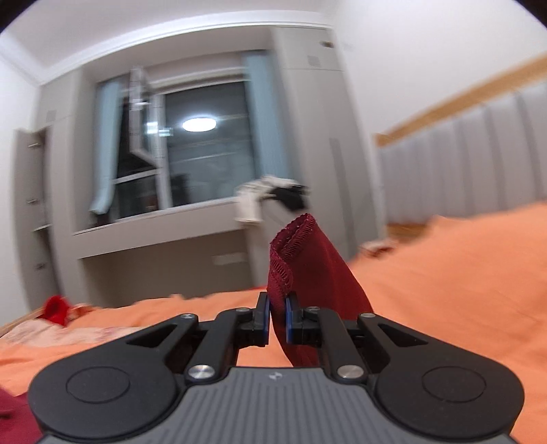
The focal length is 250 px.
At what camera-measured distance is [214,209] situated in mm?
1700

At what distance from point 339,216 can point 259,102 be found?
134.9cm

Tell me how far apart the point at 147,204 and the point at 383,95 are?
232.3 cm

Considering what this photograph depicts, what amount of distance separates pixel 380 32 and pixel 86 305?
252.2 centimetres

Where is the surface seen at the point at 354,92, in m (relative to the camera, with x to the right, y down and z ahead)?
(0.628, -1.218, 1.777)

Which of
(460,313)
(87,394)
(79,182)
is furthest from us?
(79,182)

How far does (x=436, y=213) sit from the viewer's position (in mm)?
958

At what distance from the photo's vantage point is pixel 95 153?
1869 mm

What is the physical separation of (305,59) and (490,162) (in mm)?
1790

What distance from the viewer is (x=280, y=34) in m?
1.731

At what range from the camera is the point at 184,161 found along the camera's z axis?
2.444 meters

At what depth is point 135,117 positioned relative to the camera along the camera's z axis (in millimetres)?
1690

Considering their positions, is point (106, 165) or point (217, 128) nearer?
point (106, 165)

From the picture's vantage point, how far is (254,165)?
8.572ft

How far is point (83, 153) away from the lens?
1.699 meters

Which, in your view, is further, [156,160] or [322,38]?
[156,160]

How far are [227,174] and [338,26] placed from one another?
1885 mm

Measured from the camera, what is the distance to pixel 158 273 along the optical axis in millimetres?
2119

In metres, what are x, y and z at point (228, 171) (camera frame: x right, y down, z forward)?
(-0.523, -0.703, 2.555)

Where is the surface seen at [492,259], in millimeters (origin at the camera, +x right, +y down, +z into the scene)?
(328, 32, 286)

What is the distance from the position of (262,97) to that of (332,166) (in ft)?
3.465

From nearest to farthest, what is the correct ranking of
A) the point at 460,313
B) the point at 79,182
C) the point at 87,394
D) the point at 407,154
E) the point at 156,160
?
1. the point at 87,394
2. the point at 460,313
3. the point at 407,154
4. the point at 79,182
5. the point at 156,160

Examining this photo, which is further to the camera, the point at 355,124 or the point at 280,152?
the point at 280,152
